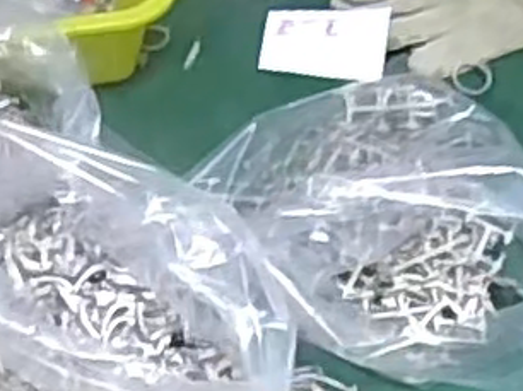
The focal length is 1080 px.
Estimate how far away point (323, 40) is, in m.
0.669
